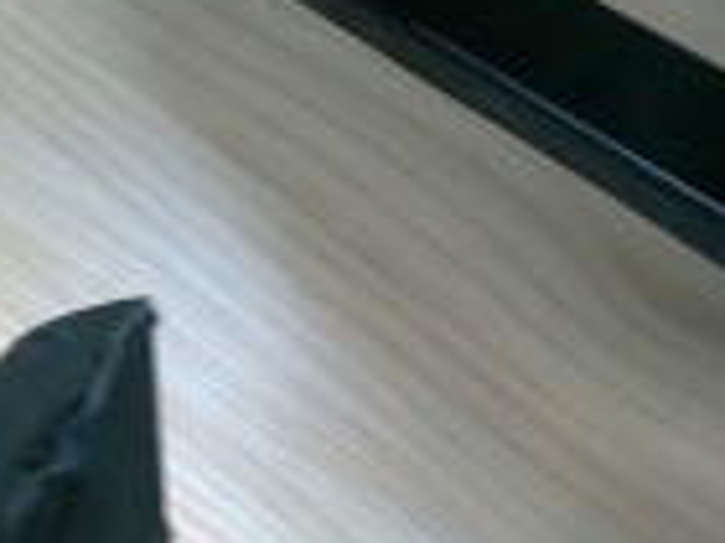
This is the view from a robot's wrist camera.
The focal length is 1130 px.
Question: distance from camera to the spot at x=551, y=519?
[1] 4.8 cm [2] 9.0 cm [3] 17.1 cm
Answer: [3] 17.1 cm

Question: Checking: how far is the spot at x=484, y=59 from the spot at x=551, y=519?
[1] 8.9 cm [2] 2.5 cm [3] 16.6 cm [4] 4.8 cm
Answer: [1] 8.9 cm

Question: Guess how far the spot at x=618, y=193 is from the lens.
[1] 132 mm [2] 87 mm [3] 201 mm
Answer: [3] 201 mm

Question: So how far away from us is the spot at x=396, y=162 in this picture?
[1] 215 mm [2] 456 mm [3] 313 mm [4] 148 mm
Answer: [1] 215 mm

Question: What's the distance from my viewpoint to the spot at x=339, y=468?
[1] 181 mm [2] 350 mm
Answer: [1] 181 mm

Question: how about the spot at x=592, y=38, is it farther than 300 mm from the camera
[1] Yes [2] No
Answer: [2] No

